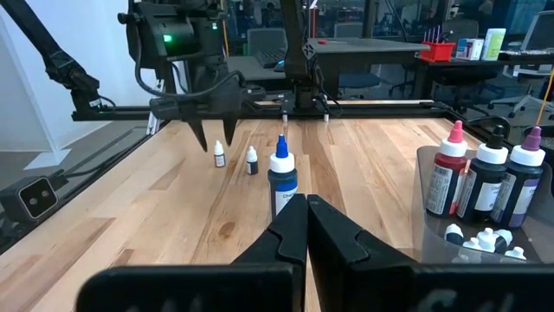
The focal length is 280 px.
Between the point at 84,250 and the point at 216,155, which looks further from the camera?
the point at 216,155

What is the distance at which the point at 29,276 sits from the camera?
0.952 feet

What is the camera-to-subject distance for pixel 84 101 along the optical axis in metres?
0.772

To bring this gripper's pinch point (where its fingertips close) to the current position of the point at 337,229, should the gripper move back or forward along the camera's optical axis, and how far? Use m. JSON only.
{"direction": "back", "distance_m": 0.035}

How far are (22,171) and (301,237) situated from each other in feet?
10.771

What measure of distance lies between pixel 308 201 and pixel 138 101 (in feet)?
13.015

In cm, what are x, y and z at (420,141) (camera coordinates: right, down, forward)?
(29.5, -3.2, 59.2)

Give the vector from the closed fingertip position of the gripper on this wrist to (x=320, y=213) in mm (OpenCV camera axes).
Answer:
(2, -1, -24)

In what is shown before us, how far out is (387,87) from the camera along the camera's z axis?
10.663 ft

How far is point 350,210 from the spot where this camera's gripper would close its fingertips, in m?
0.291

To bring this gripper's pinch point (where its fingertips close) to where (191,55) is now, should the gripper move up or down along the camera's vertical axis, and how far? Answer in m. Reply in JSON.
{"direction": "up", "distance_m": 0.159}

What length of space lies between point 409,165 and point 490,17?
3.689 metres

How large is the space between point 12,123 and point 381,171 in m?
3.383

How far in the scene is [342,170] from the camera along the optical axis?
1.591 feet

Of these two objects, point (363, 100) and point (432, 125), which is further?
point (363, 100)

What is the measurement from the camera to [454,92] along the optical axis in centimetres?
314.1

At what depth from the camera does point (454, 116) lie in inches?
28.15

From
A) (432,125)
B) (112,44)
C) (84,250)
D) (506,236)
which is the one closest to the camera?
(506,236)

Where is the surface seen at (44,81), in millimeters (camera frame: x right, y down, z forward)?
(-2148, -681, 2528)

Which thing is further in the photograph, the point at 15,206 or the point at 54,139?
the point at 54,139

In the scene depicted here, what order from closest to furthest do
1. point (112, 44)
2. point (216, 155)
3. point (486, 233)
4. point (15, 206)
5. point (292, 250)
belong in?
point (292, 250) → point (486, 233) → point (15, 206) → point (216, 155) → point (112, 44)

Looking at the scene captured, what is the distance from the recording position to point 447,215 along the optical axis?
35.3cm

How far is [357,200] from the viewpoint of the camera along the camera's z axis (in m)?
0.403

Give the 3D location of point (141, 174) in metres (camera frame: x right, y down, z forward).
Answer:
(-0.243, 0.031, 0.489)

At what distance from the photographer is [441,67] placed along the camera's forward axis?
213.9 cm

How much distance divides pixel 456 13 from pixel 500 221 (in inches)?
144.84

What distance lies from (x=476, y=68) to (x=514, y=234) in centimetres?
266.3
